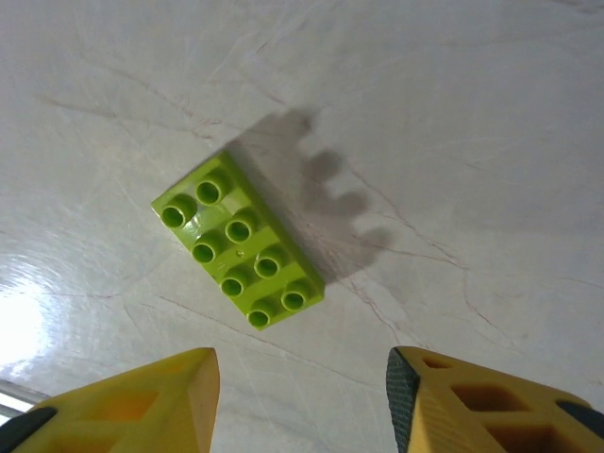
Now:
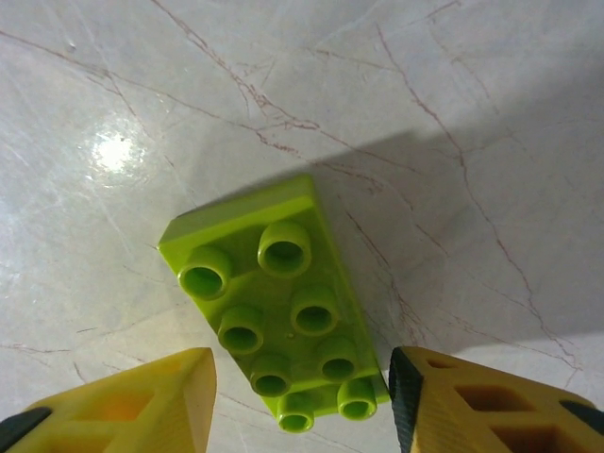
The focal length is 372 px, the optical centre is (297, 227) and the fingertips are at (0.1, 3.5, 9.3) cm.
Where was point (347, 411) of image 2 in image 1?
[288, 303]
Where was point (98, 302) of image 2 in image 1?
[131, 255]
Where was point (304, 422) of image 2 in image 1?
[265, 320]
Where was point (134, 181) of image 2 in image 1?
[136, 171]
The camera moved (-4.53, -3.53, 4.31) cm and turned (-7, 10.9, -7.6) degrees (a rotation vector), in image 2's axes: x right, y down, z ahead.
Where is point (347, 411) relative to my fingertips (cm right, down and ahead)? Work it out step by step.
Same point in image 1: (288, 303)
Lens distortion: small
Without the rotation = (288, 303) rotated by (7, -10.9, 7.6) degrees = (210, 251)
Parallax in y = 251 - 411 = -160 px
Pixels from centre = 251 - 227 = 24 px
Depth = (focal length · move down - pixels from centre · move ahead) / parallax = (372 · (-3.53) - 24 · 4.31) / (-160) = (-1313.16 - 103.44) / (-160) = -1416.6 / (-160) = 8.9 cm
Right of the camera = (x - centre x) · depth / focal length = (347 - 297) · 8.9 / 372 = 1.2 cm
Down from the camera = (y - centre y) · depth / focal length = (411 - 227) · 8.9 / 372 = 4.4 cm
Offset = (right, down, depth) - fingertips = (1.2, 4.4, 8.9) - (0.1, 3.5, 9.3) = (1.1, 0.9, -0.4) cm
Between the fingers? yes
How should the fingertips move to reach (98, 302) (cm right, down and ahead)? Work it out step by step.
Same point in image 1: (131, 255)
Lens distortion: small
Without the rotation = (131, 255) rotated by (7, -10.9, 7.6) degrees = (37, 180)
Parallax in y = 180 - 302 = -122 px
Pixels from centre = 180 - 227 = -47 px
Depth = (focal length · move down - pixels from centre · move ahead) / parallax = (372 · (-3.53) - (-47) · 4.31) / (-122) = (-1313.16 - (-202.57)) / (-122) = -1110.59 / (-122) = 9.1 cm
Right of the camera = (x - centre x) · depth / focal length = (98 - 297) · 9.1 / 372 = -4.9 cm
Down from the camera = (y - centre y) · depth / focal length = (302 - 227) · 9.1 / 372 = 1.8 cm
Offset = (right, down, depth) - fingertips = (-4.9, 1.8, 9.1) - (0.1, 3.5, 9.3) = (-5.0, -1.7, -0.2) cm
Between the fingers? no
